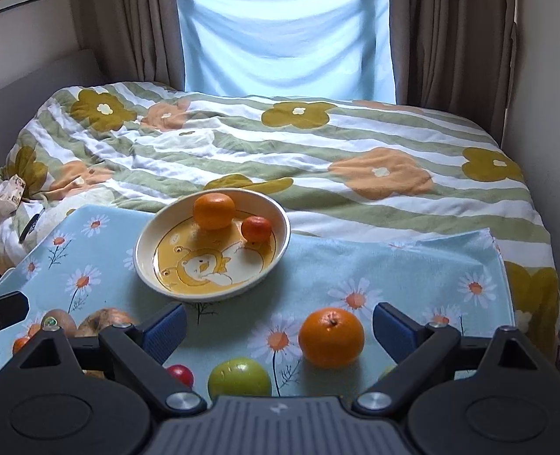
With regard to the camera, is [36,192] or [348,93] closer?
[36,192]

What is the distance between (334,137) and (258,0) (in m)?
0.93

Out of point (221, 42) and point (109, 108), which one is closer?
point (109, 108)

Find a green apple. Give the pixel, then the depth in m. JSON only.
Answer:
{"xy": [238, 376], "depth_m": 0.242}

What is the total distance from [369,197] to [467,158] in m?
0.43

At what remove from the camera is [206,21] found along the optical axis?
1.45m

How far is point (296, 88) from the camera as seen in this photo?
1573 mm

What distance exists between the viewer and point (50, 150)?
3.370 feet

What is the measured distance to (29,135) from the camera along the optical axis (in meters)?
1.00

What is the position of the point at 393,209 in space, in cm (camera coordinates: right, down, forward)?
(26.9, -4.3, 74.4)

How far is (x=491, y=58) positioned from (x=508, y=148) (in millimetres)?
404

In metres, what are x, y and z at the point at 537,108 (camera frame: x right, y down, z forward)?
(0.939, -0.437, 0.850)

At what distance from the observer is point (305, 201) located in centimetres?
77.4

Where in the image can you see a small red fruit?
(180, 374)

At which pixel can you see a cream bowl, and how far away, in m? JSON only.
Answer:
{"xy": [146, 262], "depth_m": 0.392}

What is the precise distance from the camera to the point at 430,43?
1.14 metres

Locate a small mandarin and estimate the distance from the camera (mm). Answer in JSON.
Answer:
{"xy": [256, 228], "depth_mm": 405}

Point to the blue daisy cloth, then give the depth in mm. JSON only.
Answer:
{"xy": [404, 266], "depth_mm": 381}

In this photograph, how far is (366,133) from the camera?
1.04 metres

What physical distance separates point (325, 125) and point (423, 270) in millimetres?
825

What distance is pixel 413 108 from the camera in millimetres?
1234

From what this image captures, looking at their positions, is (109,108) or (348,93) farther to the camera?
(348,93)

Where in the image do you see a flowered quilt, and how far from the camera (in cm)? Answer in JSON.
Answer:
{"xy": [317, 144], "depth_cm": 101.1}
